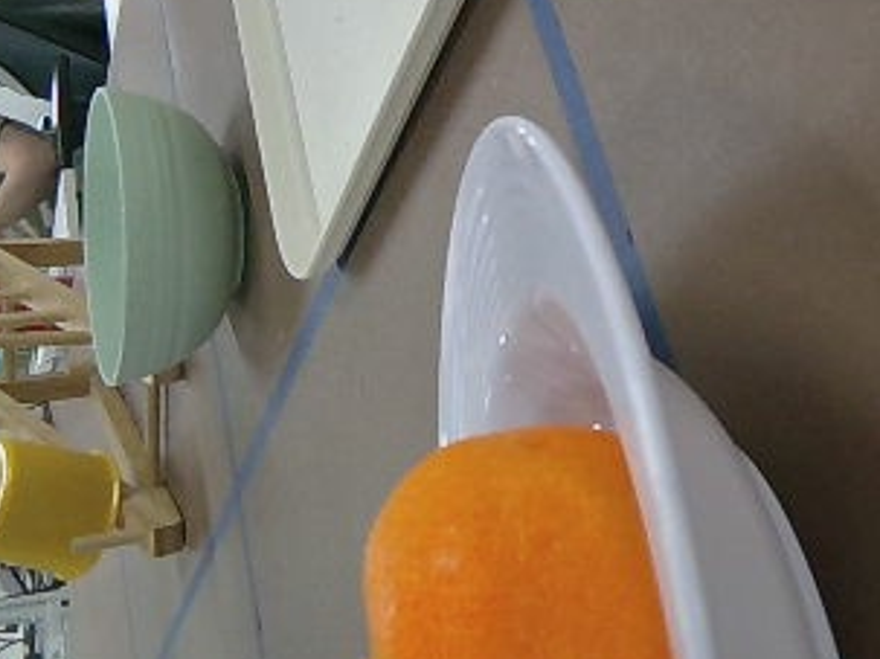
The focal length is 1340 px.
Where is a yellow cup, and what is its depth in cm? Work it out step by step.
Position in the image: (27, 497)
Endpoints: (20, 564), (51, 446)
Size in the image = √((51 - 20)² + (564 - 446)²) = 122 px
Actual size ≈ 6.5 cm
Depth = focal length × actual size / size in the image = 1340 × 6.5 / 122 = 71.4 cm
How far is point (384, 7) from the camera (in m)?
0.41
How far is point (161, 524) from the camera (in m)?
0.75
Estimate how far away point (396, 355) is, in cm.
42.1
